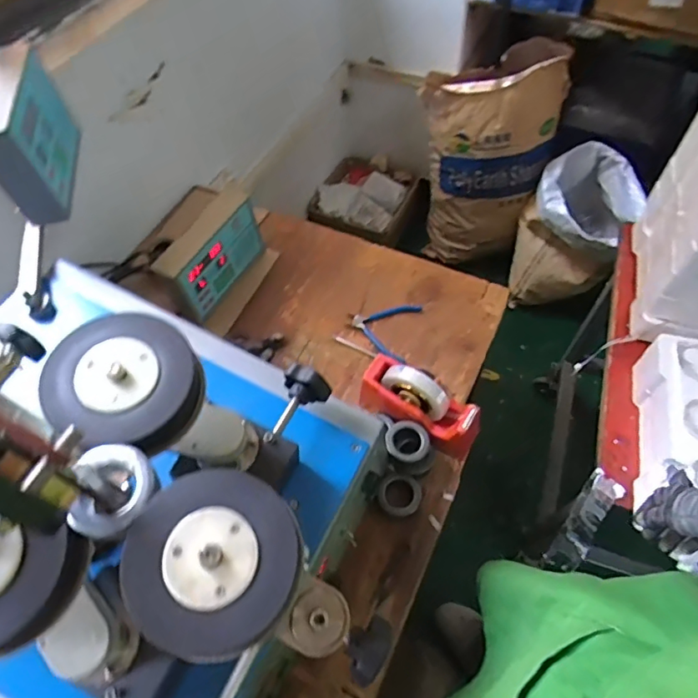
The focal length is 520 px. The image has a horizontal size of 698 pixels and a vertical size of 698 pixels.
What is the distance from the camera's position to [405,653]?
1167 millimetres

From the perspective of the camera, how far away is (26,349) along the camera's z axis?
58.5cm

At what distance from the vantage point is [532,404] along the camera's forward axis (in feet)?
5.312

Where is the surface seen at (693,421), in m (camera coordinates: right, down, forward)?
(0.482, 0.101, 0.721)

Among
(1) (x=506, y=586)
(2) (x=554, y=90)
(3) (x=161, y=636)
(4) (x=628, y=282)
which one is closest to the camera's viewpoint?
(3) (x=161, y=636)

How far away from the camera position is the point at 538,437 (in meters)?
1.625

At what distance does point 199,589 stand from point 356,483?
1.035ft

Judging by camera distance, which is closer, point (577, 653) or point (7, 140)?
point (577, 653)

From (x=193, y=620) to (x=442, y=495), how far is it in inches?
20.31

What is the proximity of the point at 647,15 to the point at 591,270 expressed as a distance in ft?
2.160

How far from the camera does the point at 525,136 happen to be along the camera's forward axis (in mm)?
1439

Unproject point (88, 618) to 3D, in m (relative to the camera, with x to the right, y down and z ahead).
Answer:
(-0.230, 0.237, 0.454)

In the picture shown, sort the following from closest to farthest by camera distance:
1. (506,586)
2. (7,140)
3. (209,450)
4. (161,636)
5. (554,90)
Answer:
1. (161,636)
2. (209,450)
3. (7,140)
4. (506,586)
5. (554,90)

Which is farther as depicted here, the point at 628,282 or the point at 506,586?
the point at 628,282

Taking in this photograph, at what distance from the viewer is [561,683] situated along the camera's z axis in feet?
1.353

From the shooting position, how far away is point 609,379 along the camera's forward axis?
2.848 ft

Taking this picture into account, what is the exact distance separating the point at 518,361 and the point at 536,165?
1.950 ft

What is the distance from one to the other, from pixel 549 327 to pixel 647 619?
1337 mm

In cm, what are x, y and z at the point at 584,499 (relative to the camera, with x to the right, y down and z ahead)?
(37.1, 23.7, 81.0)

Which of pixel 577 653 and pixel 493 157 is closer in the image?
pixel 577 653

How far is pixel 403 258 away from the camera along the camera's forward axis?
103.7 centimetres

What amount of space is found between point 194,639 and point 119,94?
3.373 ft

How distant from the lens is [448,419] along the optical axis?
824mm
